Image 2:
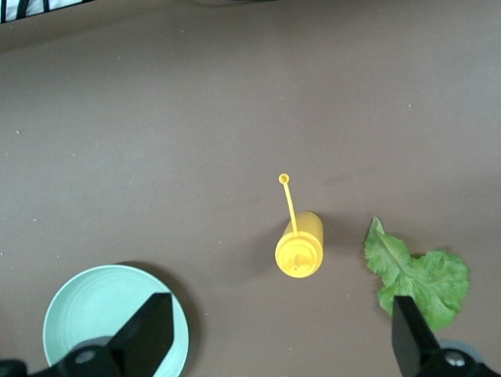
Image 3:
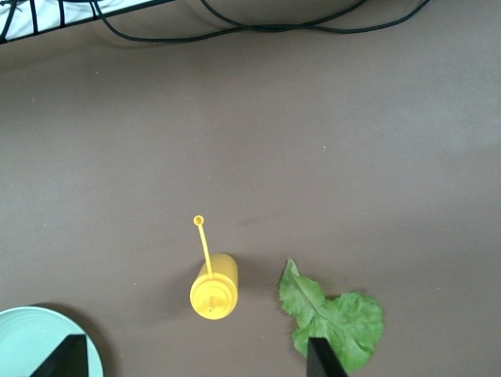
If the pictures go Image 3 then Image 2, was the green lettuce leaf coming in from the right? No.
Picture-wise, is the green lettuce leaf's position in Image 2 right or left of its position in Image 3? Right.
